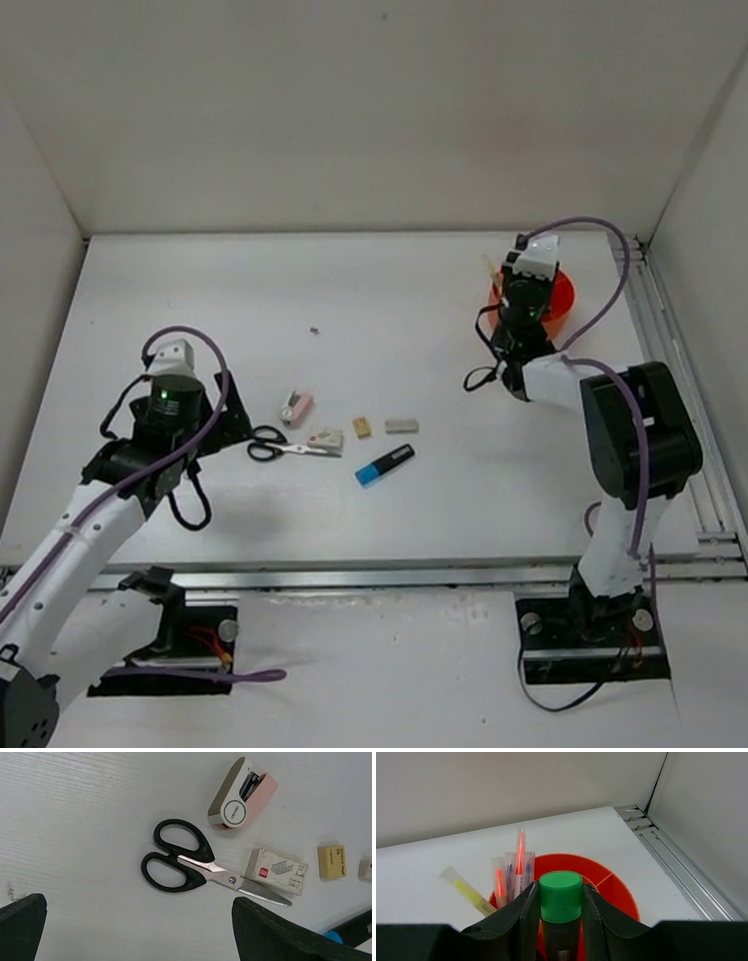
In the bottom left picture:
Operator: How much lateral travel brings the tool tip in line with the black-handled scissors seen at <195, 870>?
Robot: Right by 1.8 inches
Operator: How far off is the black-handled scissors seen at <195, 870> from whoever took this picture?
Robot: 10.9 inches
Operator: Should you shift left or right to be lined up with the blue-ended highlighter seen at <361, 925>?
Robot: Right
Operator: How much more must the gripper move forward for its fingers to be level with the blue-ended highlighter seen at <361, 925>?
Robot: 2.8 inches
